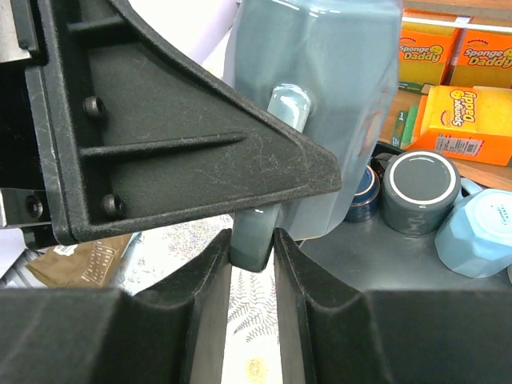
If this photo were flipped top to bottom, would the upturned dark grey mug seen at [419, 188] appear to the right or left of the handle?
right

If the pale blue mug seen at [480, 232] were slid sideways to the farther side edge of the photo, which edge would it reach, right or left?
left

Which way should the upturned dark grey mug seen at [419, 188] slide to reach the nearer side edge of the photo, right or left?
right

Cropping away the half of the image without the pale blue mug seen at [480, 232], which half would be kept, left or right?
right

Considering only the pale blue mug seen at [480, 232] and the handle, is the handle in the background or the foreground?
the foreground

